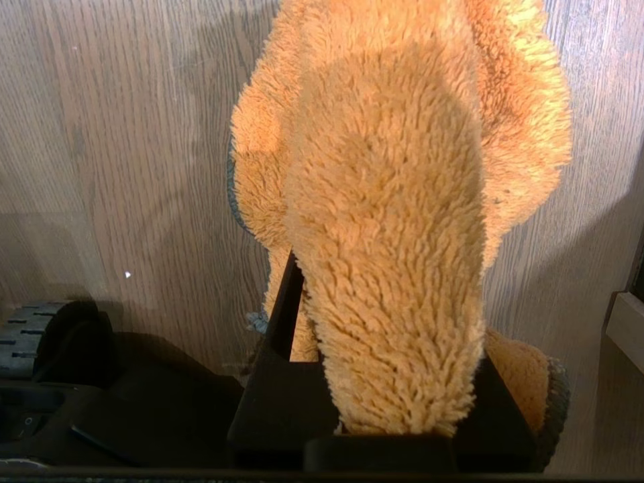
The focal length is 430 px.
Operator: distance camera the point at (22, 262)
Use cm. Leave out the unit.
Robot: 51.0
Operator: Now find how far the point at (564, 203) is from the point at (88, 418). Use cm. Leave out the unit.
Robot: 50.2
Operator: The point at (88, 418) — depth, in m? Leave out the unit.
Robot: 0.340
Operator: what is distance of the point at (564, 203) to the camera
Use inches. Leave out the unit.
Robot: 18.4
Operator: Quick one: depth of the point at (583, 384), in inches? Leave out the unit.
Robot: 22.1
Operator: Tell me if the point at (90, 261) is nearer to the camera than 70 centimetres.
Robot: Yes
